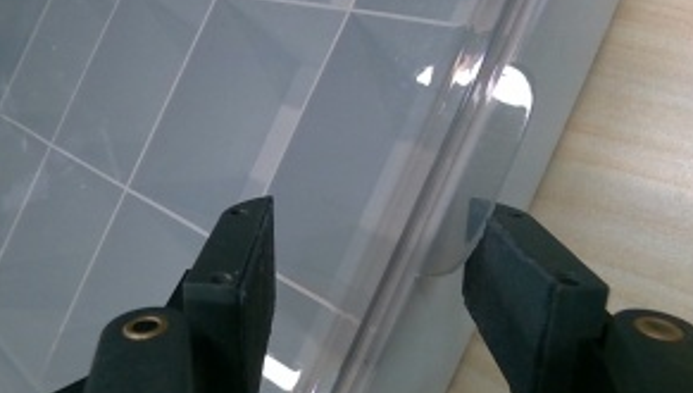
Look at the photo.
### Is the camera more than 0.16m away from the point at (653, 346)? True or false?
false

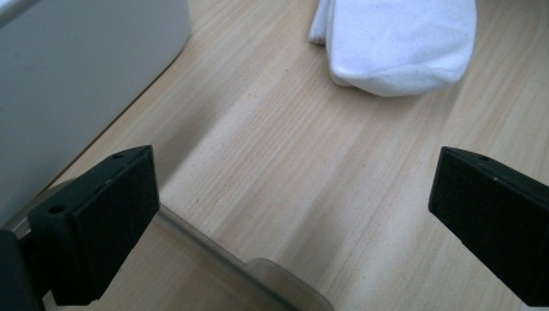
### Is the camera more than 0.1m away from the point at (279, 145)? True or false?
true

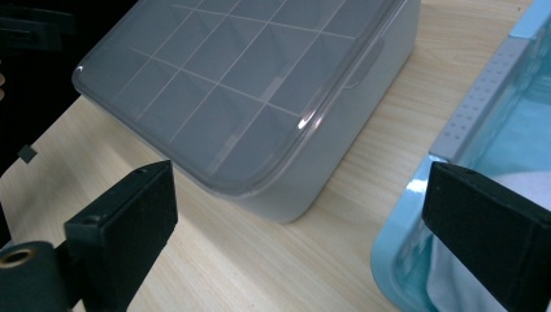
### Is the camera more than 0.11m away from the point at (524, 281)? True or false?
false

